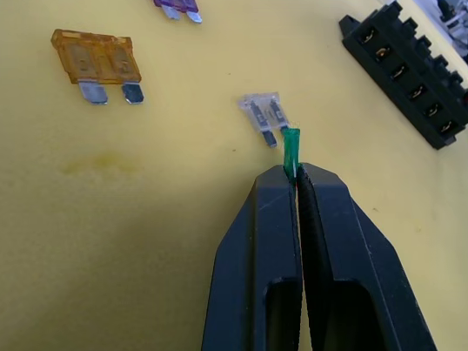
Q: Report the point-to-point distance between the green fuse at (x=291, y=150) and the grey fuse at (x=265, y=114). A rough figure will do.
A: Around 25 mm.
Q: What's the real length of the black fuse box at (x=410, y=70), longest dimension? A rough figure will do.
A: Around 92 mm.
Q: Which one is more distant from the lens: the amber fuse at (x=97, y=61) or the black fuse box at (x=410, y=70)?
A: The black fuse box.
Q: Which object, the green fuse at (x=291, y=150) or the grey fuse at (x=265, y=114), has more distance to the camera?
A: The grey fuse.
